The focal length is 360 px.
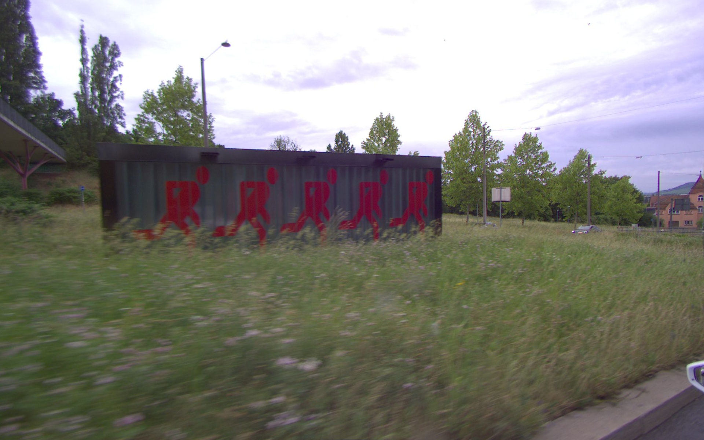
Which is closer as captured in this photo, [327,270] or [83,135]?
[327,270]

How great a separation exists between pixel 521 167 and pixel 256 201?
4769 cm

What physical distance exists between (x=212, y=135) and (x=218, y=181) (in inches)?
872

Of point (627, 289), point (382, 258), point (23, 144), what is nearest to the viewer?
point (627, 289)

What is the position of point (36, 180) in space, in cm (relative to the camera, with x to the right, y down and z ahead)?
(-3647, -465, 4139)

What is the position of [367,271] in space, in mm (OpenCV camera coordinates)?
(210, 750, 5762)

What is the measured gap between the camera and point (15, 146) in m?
35.8

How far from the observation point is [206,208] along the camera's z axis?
29.5ft

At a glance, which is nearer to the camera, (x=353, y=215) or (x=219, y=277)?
(x=219, y=277)

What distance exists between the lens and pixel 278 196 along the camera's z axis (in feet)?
31.8

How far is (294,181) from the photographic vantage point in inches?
390

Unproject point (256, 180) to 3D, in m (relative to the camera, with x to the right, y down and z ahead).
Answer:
(-2.57, -1.07, 9.50)

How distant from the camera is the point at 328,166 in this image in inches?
407

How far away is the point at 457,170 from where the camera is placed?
43.0 metres

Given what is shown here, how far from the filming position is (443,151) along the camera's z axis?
158 ft

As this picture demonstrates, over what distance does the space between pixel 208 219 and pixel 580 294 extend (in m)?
7.92

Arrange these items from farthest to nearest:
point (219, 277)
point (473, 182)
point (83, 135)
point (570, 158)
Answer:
point (570, 158) > point (83, 135) > point (473, 182) > point (219, 277)

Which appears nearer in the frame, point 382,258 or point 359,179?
point 382,258

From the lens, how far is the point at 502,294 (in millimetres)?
4819

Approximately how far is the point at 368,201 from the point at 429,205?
2430mm

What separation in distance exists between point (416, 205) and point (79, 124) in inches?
2036

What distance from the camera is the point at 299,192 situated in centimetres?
1006

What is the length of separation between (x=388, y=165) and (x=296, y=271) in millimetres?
6689
